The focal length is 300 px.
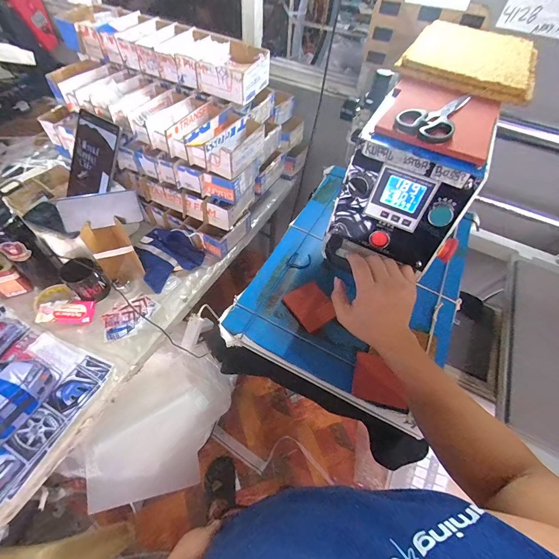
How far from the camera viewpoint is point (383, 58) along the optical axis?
2.823 ft

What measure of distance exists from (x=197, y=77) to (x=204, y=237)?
16.48 inches

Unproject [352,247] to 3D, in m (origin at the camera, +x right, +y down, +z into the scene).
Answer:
(0.111, -0.048, 0.454)

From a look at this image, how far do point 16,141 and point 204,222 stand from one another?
1.06 metres

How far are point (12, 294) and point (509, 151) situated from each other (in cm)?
126.8

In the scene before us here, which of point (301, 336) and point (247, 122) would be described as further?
point (247, 122)

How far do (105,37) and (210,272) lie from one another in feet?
2.38

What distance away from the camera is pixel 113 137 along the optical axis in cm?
77.2

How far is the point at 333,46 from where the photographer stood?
2.15 metres

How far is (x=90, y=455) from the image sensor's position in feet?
2.47

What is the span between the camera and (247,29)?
3.336ft

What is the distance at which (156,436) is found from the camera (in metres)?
0.86

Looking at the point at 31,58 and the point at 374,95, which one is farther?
the point at 31,58

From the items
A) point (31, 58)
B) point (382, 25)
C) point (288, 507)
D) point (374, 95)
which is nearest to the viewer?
point (288, 507)

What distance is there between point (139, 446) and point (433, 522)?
0.82 meters

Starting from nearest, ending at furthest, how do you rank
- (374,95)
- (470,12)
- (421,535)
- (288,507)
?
(421,535) → (288,507) → (374,95) → (470,12)

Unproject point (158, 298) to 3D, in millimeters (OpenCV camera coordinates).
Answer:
(-330, 53, 808)

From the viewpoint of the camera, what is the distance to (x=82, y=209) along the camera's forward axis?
0.69 m

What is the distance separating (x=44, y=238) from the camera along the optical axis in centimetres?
75.2

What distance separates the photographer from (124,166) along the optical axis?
851 mm

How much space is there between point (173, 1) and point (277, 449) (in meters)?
1.98

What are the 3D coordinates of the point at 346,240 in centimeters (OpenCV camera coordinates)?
(10.1, -6.0, 45.2)
